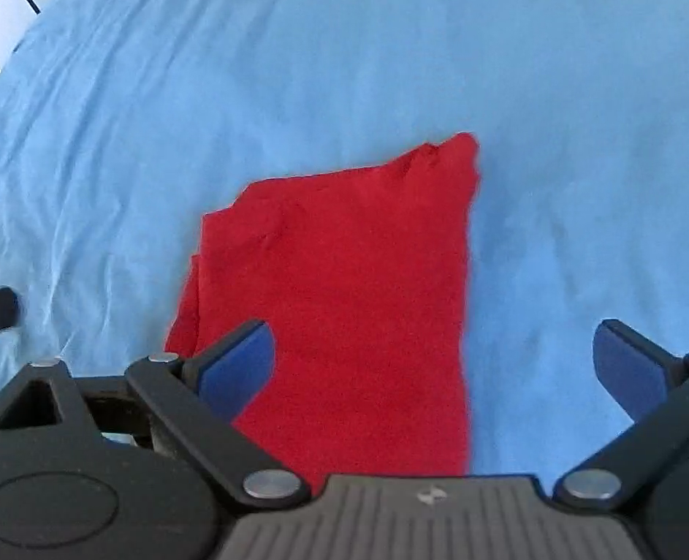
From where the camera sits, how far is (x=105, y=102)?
613mm

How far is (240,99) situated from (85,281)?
24.0 centimetres

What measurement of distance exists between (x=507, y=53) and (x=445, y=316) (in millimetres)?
258

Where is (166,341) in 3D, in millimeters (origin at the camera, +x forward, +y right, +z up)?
(424, -145, -52)

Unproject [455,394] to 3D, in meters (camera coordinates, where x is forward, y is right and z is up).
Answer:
(0.318, 0.065, -0.070)

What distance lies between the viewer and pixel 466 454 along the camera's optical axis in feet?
0.984

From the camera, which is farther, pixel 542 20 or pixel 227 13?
pixel 227 13

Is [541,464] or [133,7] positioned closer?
[541,464]

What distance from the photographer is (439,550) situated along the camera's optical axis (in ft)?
0.168

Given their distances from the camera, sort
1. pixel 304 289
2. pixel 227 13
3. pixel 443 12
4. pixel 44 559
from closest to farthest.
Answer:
pixel 44 559 → pixel 304 289 → pixel 443 12 → pixel 227 13

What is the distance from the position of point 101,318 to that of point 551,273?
1.246 feet

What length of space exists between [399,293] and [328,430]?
0.334 ft

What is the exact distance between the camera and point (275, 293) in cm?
38.9

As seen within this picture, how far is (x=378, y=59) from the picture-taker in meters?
0.488

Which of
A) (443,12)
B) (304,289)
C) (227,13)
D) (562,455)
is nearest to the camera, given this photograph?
(562,455)

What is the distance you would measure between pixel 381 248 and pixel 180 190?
225mm

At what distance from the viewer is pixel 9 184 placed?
1.999 ft

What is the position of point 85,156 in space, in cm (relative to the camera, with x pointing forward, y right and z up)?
(57.7, -30.9, 13.3)

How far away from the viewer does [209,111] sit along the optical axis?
535mm

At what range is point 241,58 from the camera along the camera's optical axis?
56.1 centimetres

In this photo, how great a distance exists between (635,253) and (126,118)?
548 mm

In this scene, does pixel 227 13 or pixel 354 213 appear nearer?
pixel 354 213

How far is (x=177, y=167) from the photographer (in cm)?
51.2
